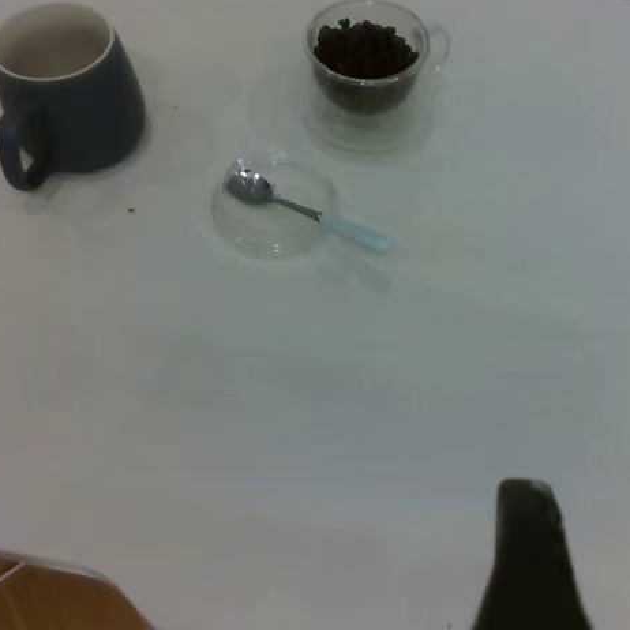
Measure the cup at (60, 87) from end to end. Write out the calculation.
Actual size ≈ 11.0 cm
Endpoints: (40, 6), (82, 172)
Apparent size = √((82 - 40)² + (172 - 6)²) = 171 px
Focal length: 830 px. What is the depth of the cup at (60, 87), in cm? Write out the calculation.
Distance from the camera = focal length · actual size / apparent size = 830 · 11.0 / 171 = 53.4 cm
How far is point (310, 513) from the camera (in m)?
0.468
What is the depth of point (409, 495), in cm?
47.7
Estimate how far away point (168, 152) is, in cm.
60.3
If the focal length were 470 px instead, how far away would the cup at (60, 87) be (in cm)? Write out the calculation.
Distance from the camera = focal length · actual size / apparent size = 470 · 11.0 / 171 = 30.2 cm
